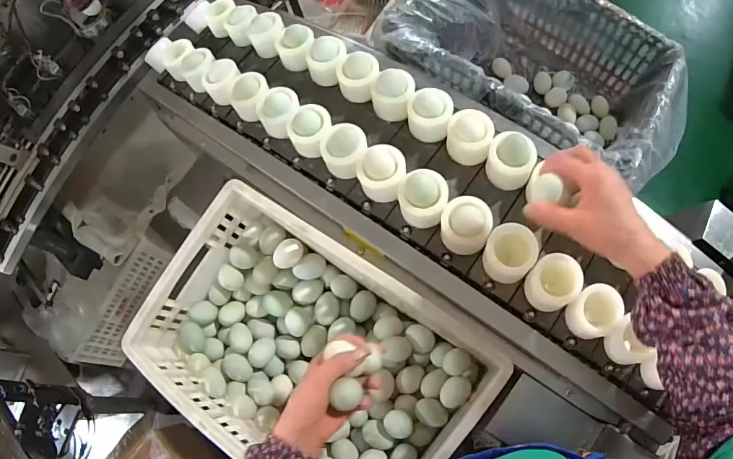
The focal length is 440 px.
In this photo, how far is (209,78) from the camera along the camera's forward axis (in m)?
0.638

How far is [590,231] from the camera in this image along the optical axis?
1.211ft

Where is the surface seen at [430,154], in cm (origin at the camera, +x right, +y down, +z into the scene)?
(8.7, -10.4, 60.2)

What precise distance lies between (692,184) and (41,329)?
258.0 centimetres

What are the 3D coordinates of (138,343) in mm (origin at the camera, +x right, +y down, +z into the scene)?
(-356, 167, 605)

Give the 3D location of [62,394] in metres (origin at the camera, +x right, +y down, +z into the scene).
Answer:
(-0.765, 0.377, 0.849)

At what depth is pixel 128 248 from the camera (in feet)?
3.257

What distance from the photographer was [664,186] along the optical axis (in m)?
1.714

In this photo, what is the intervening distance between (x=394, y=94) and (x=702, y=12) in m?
2.612

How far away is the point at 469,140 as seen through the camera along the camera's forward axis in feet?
1.797

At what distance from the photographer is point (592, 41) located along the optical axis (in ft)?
2.373

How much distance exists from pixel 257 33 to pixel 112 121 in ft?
2.310

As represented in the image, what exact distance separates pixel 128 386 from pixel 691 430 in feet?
5.233

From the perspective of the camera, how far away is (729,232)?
0.517 m

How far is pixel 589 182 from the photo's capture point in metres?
0.381

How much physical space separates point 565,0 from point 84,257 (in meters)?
1.164

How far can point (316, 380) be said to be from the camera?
45.1 cm
